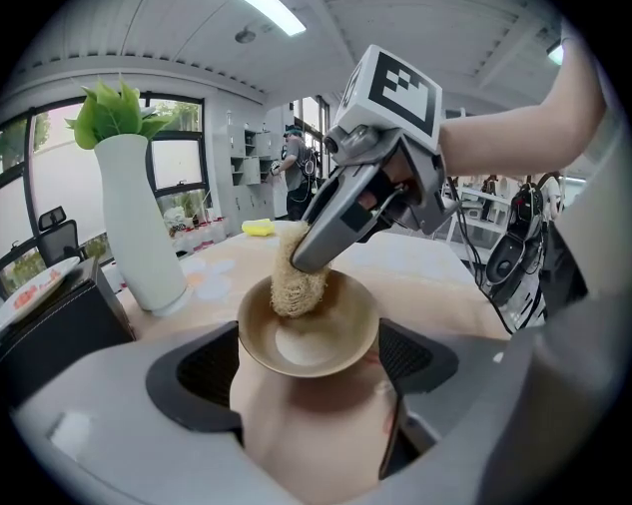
Camera-to-tan bowl range, in feet?
Measured from the camera, the tan bowl is 0.5 feet away.
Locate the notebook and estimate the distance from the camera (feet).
There isn't a notebook in this view.
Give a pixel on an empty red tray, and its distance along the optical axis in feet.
This image doesn't seem to have an empty red tray in it.
How far from pixel (206, 185) is pixel (253, 120), in feet?
A straight line from pixel (253, 120) to pixel (206, 185) would be 5.4 feet long.
What depth does the camera see pixel (184, 212) at, in feet?
Pixel (184, 212) has a depth from the camera of 6.2 feet.
Locate a straw-coloured fibre scrubber and estimate the distance from the camera (feet).
(293, 280), 0.5 feet
